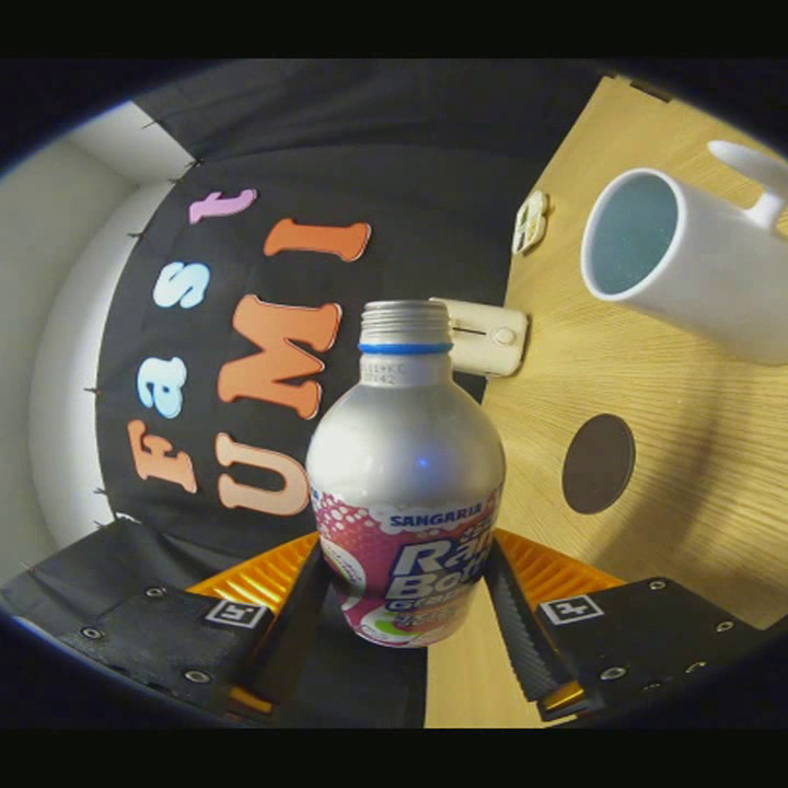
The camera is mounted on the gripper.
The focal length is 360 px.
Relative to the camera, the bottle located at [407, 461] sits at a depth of 9.3 centimetres.
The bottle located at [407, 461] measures 6.0 centimetres across.
